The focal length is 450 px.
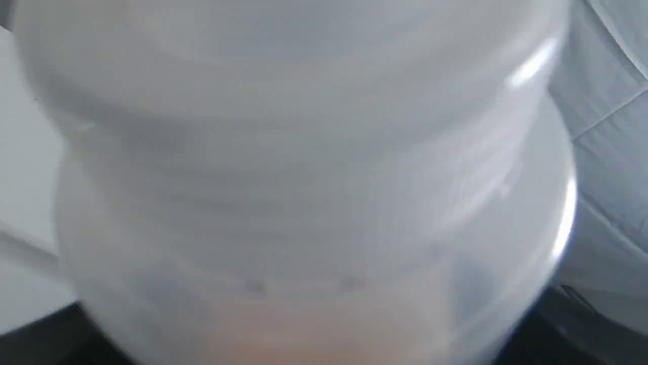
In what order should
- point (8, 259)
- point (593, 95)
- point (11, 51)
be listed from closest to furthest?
point (8, 259) → point (11, 51) → point (593, 95)

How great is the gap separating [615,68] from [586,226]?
39.3 centimetres

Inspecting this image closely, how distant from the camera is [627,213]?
109.3 centimetres

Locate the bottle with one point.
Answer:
(304, 178)

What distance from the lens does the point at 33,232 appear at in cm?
30.9

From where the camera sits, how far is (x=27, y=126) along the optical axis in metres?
0.35

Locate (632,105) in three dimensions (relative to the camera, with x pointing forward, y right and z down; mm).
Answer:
(980, 663, -142)

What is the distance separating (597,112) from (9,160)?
1.06 meters

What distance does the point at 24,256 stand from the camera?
299 mm

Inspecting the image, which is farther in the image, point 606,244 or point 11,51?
point 606,244

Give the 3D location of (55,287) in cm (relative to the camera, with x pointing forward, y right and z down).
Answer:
(30.3, -17.9, 7.7)

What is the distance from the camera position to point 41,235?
1.024 ft

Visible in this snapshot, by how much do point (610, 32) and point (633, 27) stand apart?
0.142ft

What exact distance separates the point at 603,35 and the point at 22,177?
1017 mm

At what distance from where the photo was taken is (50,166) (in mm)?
349

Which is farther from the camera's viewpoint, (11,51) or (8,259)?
(11,51)

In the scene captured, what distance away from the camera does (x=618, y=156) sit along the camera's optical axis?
1.03 metres

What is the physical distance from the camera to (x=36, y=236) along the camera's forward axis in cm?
30.9
